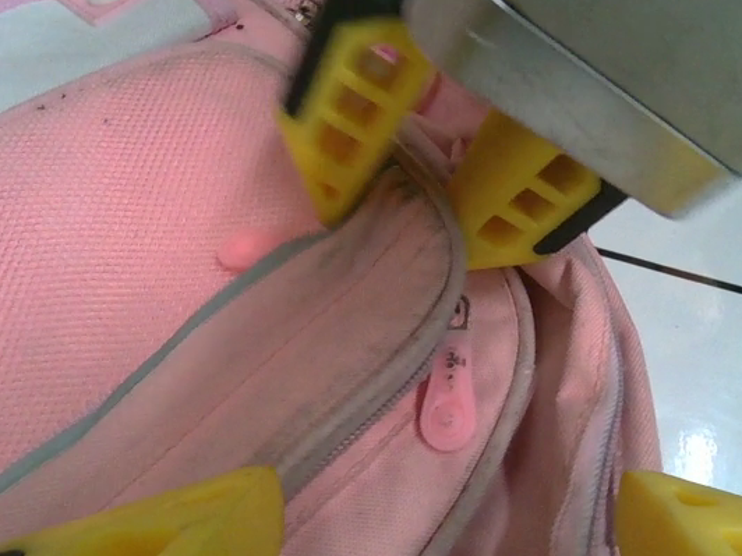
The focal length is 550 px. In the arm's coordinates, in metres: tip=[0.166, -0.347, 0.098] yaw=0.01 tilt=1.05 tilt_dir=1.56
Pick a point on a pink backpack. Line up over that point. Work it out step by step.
Pink backpack: at (410, 457)
Going straight down, the gripper lands at: (443, 535)
Gap right in the picture ≈ -0.008 m
Gap up in the picture ≈ 0.016 m
Picture right, in the arm's axes = (cos(yaw), sin(yaw)) = (cos(0.01), sin(0.01)) = (1.000, 0.010)
Picture up, in the arm's axes = (-sin(yaw), cos(yaw)) = (-0.010, 1.000)
Move = gap right × picture right + gap up × picture up = -0.008 × (1.000, 0.010) + 0.016 × (-0.010, 1.000) = (-0.008, 0.016) m
Target = tip + move = (0.166, -0.347) + (-0.008, 0.016) = (0.158, -0.331) m
Length of the move = √((-0.008)² + 0.016²) = 0.018 m
Lined up before moving (within 0.02 m)? 0.018 < 0.02, so yes
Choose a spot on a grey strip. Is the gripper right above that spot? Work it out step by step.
Grey strip: at (293, 248)
Going straight down, the gripper lands at: (443, 535)
Gap right in the picture ≈ -0.040 m
Gap up in the picture ≈ 0.067 m
Picture right, in the arm's axes = (cos(yaw), sin(yaw)) = (cos(0.01), sin(0.01)) = (1.000, 0.010)
Picture up, in the arm's axes = (-sin(yaw), cos(yaw)) = (-0.010, 1.000)
Move = gap right × picture right + gap up × picture up = -0.040 × (1.000, 0.010) + 0.067 × (-0.010, 1.000) = (-0.041, 0.067) m
Target = tip + move = (0.166, -0.347) + (-0.041, 0.067) = (0.125, -0.280) m
Length of the move = √((-0.041)² + 0.067²) = 0.079 m
Lined up (within 0.02 m)? 0.079 ≥ 0.02, so no
